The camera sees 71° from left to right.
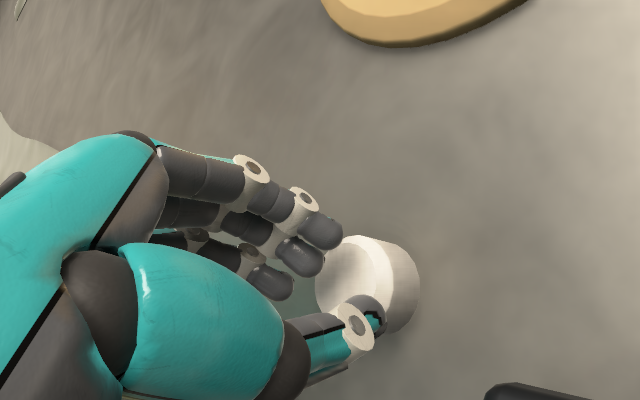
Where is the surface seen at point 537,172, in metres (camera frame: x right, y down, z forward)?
(0.058, -0.007, 0.119)

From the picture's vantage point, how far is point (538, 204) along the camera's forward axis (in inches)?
4.62

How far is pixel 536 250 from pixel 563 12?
0.217 ft

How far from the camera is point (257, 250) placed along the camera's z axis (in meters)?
0.131

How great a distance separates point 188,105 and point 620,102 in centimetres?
22.2

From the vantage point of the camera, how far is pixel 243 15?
9.70 inches

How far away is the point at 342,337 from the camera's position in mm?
88

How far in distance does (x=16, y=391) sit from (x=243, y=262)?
0.084m

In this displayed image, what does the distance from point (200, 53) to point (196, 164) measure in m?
0.201

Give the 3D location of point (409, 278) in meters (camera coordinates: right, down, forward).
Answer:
(0.026, 0.023, 0.133)

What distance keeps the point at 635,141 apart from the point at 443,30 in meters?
0.067

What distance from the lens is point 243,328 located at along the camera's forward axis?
6.2 centimetres

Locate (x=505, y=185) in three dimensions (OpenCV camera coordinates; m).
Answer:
(0.051, -0.004, 0.124)

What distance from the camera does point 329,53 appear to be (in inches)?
7.44

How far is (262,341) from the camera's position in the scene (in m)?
0.065

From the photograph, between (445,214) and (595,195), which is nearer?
(595,195)

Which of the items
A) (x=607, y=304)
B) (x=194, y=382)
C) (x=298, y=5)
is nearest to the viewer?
(x=194, y=382)

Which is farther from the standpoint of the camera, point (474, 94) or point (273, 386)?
point (474, 94)

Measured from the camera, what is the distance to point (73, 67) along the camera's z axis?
47.1 centimetres

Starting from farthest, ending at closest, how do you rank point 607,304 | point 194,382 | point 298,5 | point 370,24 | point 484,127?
1. point 298,5
2. point 370,24
3. point 484,127
4. point 607,304
5. point 194,382

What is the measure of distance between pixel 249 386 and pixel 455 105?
0.109 m

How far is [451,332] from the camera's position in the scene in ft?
0.413

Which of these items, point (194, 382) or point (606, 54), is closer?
point (194, 382)
